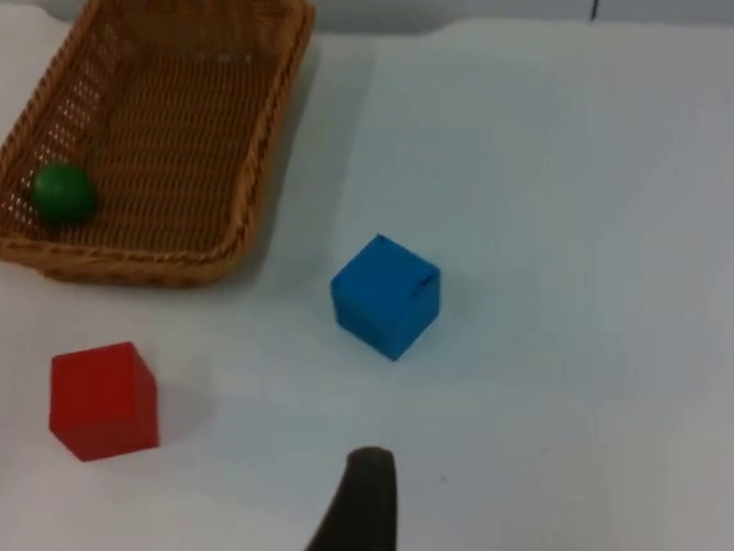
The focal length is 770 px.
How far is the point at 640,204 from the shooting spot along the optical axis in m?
0.558

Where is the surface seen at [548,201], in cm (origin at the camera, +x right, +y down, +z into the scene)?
(13.1, -5.3, 56.5)

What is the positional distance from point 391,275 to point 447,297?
64mm

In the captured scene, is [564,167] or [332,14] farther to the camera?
[332,14]

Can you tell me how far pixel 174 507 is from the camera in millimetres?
441

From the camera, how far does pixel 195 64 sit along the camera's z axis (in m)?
0.674

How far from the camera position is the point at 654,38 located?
26.44 inches

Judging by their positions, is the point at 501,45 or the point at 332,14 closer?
the point at 501,45

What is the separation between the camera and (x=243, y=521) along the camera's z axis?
434 mm

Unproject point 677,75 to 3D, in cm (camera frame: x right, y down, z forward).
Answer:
(25.1, -16.1, 64.0)

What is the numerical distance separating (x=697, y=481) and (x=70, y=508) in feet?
1.160

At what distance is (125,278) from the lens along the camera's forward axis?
52.7 cm

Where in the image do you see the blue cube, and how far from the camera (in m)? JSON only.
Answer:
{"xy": [384, 294], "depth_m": 0.463}

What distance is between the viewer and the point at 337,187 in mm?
588

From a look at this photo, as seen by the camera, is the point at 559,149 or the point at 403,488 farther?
the point at 559,149

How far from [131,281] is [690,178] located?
0.404m

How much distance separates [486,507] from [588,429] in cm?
7.8

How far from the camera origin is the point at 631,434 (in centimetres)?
45.1
